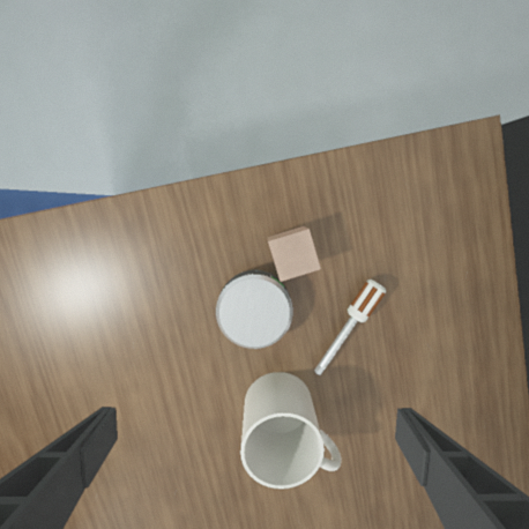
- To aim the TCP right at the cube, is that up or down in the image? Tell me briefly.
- That's a move up.
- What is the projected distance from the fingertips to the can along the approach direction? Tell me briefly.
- I'd say 9.3 in.
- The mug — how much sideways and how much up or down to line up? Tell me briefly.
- Correction is 1.0 in right and 8.3 in down.
